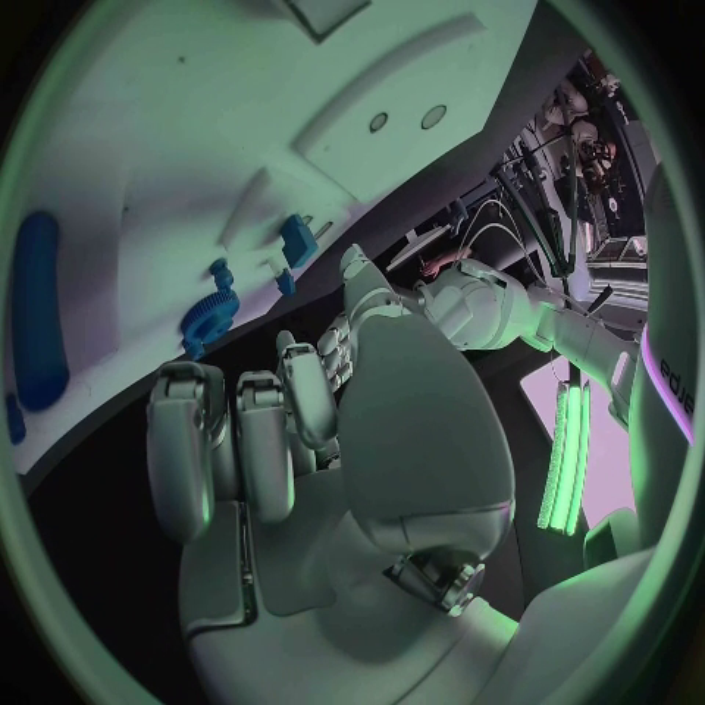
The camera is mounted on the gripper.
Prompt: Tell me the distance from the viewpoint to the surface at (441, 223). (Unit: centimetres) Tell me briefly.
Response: Estimated at 120.7 cm.

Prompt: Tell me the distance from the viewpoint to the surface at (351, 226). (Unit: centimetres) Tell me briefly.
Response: Estimated at 23.6 cm.

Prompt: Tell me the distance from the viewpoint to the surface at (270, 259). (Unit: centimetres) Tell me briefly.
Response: Estimated at 17.1 cm.

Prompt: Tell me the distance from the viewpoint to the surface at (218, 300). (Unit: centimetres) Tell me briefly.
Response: Estimated at 14.4 cm.

